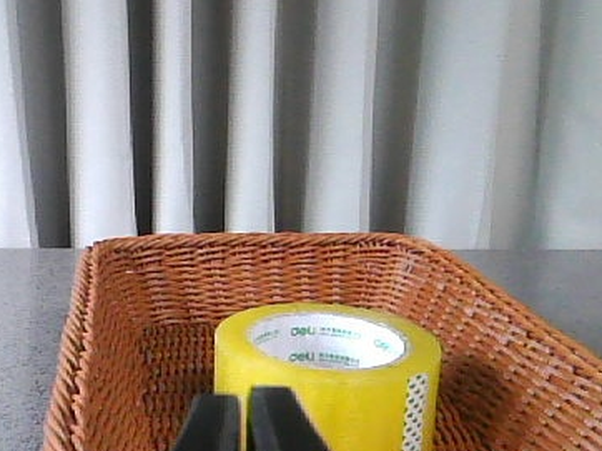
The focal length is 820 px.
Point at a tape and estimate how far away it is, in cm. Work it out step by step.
Location: (376, 413)
Edge pixels: (215, 380), (434, 401)
Size in pixels = √((434 − 215)² + (401 − 380)²) = 220 px
Real size ≈ 9.9 cm
Depth = focal length × real size ÷ size in pixels = 820 × 9.9 ÷ 220 = 36.9 cm
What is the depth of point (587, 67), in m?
0.73
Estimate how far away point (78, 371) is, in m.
0.33
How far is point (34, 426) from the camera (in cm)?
41.5
